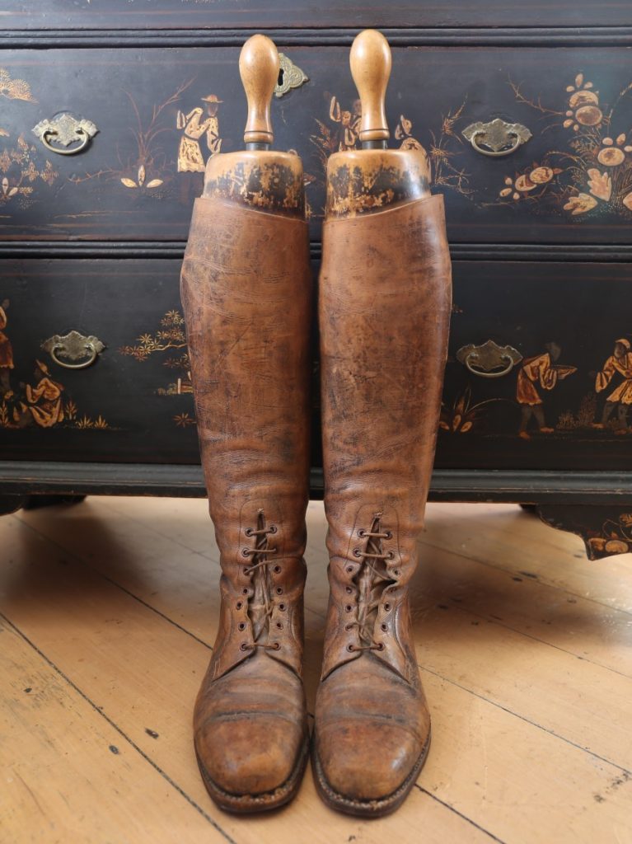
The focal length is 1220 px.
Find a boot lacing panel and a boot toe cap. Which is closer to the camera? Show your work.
Boot lacing panel: at (259, 583), depth: about 105.4 cm
Boot toe cap: at (367, 758), depth: about 93.2 cm
Depths: 93.2 < 105.4
Answer: boot toe cap
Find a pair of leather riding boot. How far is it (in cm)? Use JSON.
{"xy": [273, 468], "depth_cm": 105.9}
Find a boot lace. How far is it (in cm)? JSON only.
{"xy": [371, 584], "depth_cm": 104.5}
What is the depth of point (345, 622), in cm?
104.0
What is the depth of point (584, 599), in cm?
129.6
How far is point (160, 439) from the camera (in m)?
1.182
